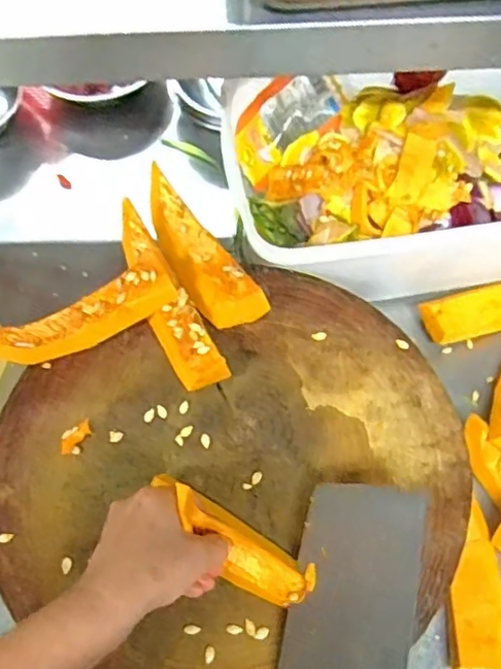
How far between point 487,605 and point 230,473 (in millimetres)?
254

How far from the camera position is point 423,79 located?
0.723 meters

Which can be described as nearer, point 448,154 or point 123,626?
point 123,626

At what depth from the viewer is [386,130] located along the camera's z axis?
69.8cm

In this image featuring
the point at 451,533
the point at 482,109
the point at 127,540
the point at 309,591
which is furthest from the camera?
the point at 482,109

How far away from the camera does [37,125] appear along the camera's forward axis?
891mm

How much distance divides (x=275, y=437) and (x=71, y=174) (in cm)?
47.7

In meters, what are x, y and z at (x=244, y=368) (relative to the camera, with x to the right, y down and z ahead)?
(-0.005, 0.037, 0.539)

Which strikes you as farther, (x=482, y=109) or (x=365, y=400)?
(x=482, y=109)

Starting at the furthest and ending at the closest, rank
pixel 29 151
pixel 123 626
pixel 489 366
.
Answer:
pixel 29 151
pixel 489 366
pixel 123 626

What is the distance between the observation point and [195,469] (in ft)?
1.614

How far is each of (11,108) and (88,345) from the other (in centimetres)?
42.2

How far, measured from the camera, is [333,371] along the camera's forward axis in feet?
1.750

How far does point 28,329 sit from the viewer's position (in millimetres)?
529

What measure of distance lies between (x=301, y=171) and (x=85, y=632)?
0.546 meters

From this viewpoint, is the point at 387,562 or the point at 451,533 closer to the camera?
the point at 387,562

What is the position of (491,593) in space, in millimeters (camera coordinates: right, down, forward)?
(214, 231, 495)

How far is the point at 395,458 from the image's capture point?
1.601 ft

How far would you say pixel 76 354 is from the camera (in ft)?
1.803

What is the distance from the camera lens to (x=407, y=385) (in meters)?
0.526

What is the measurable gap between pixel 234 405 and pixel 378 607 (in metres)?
0.213

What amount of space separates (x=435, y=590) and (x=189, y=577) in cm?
20.1

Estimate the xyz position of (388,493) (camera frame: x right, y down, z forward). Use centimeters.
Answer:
(9.8, 11.6, 40.9)
